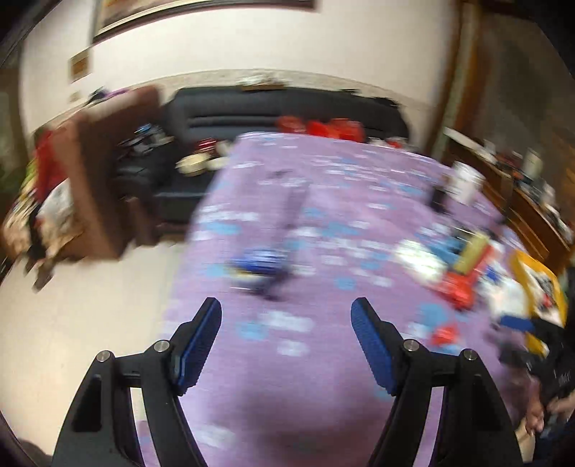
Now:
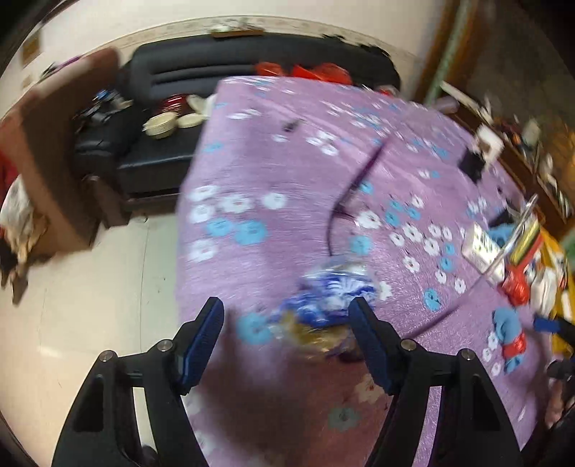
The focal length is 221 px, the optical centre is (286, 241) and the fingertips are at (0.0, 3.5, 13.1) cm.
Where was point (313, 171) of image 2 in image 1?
[278, 204]
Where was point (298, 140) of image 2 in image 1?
[276, 184]
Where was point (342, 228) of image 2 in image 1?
[288, 241]
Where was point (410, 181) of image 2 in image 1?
[359, 210]
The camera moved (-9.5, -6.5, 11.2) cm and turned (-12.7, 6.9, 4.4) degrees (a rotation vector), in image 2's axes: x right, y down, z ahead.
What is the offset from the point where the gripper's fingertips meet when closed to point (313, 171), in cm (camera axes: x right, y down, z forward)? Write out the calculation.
Same point in image 1: (278, 204)
Lens distortion: small
Corrected for the turn = (278, 204) rotated by (12.7, -6.9, -4.4) degrees = (245, 152)
Shift in x = 245 - 313 = -68 px
Pixels from centre = 245 - 286 = -41 px
Depth = (focal length · move right - pixels from centre · move ahead) / shift = (221 · (-9.5) - (-41) · 11.2) / (-68) = (-2099.5 - (-459.2)) / (-68) = -1640.3 / (-68) = 24.1 cm
Right of the camera ≈ 3.0 cm
Down from the camera ≈ -7.9 cm
Offset = (right, down, depth) - fingertips = (3.0, -7.9, 24.1) - (0.0, 3.5, 13.1) = (3.0, -11.4, 11.0) cm
Would closing now pinch that exact spot? no
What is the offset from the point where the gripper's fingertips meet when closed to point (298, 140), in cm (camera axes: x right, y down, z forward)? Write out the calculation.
Same point in image 1: (276, 184)
Lens distortion: small
Corrected for the turn = (276, 184) rotated by (12.7, -6.9, -4.4) degrees = (240, 128)
Shift in x = 240 - 298 = -58 px
Pixels from centre = 240 - 286 = -46 px
Depth = (focal length · move right - pixels from centre · move ahead) / shift = (221 · (-9.5) - (-46) · 11.2) / (-58) = (-2099.5 - (-515.2)) / (-58) = -1584.3 / (-58) = 27.3 cm
Right of the camera ≈ 1.6 cm
Down from the camera ≈ -13.3 cm
Offset = (right, down, depth) - fingertips = (1.6, -13.3, 27.3) - (0.0, 3.5, 13.1) = (1.6, -16.8, 14.2) cm
Would closing now pinch that exact spot? no
